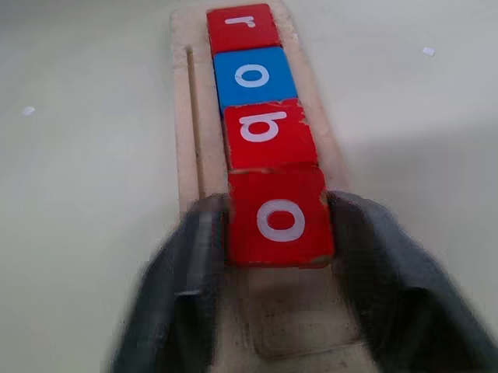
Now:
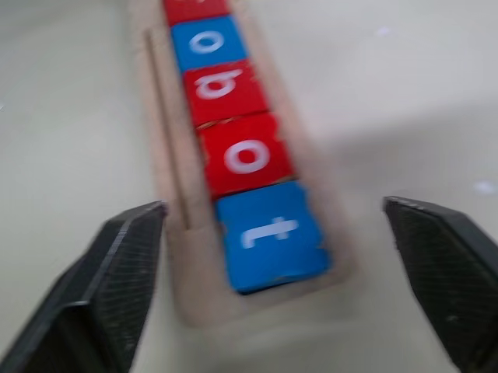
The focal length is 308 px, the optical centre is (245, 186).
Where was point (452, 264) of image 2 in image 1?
on the gripper
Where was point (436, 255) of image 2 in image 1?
on the gripper
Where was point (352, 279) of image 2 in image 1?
hidden
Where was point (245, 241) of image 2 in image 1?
moved
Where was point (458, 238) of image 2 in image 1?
on the gripper
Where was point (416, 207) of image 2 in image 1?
on the gripper
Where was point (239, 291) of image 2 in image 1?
moved
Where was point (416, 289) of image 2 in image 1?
on the gripper
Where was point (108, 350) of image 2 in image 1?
on the gripper
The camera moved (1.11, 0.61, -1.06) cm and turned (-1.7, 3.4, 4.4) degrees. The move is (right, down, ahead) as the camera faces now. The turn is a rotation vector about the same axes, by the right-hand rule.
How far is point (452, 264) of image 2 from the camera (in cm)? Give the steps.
In image 1: it moves with the camera, so can't triangulate
Depth ≈ 6.7 cm
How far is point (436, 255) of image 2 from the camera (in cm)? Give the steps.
In image 1: it moves with the camera, so can't triangulate
Depth ≈ 7.3 cm
